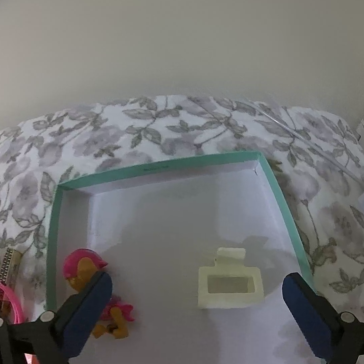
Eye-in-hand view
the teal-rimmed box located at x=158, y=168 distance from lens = 21.3 cm
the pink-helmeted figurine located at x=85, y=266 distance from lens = 13.7 cm
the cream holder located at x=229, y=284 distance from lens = 13.8 cm
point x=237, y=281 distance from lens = 14.0 cm
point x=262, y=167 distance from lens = 21.5 cm
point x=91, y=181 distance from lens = 20.9 cm
